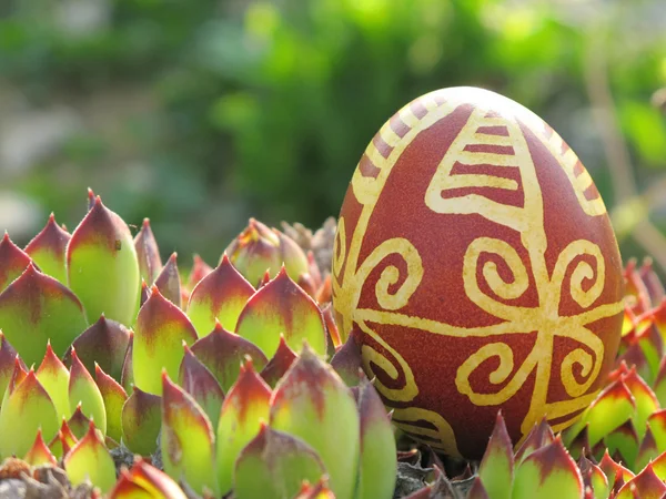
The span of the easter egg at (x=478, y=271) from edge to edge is 43 millimeters.
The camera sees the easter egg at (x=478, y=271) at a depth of 230 millimeters.
